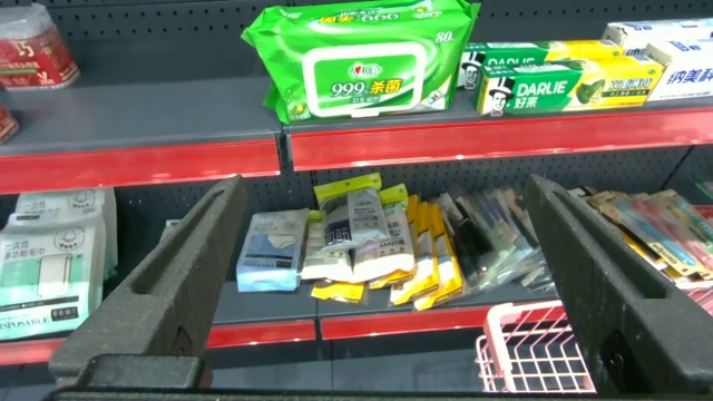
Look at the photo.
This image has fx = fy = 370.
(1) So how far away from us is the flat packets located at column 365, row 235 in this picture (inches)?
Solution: 26.9 inches
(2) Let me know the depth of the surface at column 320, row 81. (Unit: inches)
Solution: 13.4 inches
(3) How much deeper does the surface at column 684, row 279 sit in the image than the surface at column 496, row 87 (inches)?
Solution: 12.8 inches
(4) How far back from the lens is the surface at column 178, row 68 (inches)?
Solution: 19.6 inches
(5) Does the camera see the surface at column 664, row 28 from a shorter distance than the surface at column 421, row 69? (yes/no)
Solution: No
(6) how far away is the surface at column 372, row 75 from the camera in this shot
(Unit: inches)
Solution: 13.3 inches
